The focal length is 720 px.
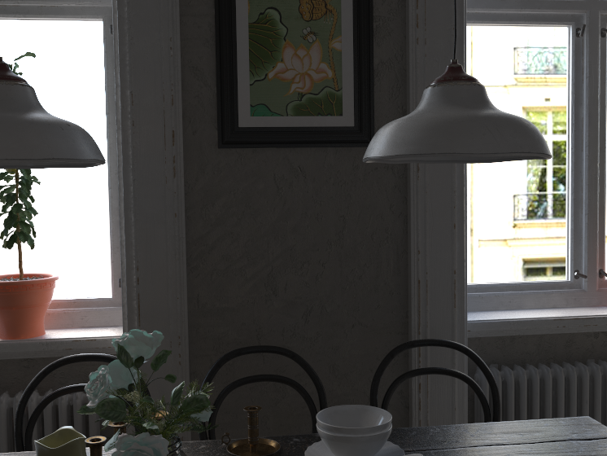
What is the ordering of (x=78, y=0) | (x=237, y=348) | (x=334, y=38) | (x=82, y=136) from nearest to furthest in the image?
1. (x=82, y=136)
2. (x=237, y=348)
3. (x=334, y=38)
4. (x=78, y=0)

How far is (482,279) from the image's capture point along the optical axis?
6679 millimetres

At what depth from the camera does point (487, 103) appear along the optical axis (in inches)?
56.6

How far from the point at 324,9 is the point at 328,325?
3.43 ft

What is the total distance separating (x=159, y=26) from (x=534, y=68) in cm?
515

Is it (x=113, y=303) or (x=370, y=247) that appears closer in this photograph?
(x=370, y=247)

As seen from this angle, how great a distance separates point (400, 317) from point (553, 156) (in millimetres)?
4799

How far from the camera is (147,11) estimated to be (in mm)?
2264

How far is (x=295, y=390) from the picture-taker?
242 cm

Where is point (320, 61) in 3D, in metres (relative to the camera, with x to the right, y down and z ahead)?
(0.06, -0.55, 2.38)

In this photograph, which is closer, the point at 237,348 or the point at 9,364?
the point at 237,348

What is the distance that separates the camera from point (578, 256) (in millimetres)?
2975

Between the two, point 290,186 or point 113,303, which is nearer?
point 290,186

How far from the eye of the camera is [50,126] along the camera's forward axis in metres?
1.27

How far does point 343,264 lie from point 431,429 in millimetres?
649

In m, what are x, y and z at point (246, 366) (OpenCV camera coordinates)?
(-0.19, 0.46, 2.39)

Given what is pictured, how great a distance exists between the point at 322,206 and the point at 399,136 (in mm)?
1036

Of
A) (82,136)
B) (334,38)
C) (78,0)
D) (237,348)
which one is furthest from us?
(78,0)

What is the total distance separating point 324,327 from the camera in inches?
95.5

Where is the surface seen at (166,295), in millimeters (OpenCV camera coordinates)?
(-442, 217, 2315)

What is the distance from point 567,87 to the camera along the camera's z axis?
297cm

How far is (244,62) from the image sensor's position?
234 centimetres

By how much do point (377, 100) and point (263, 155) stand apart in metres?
0.42
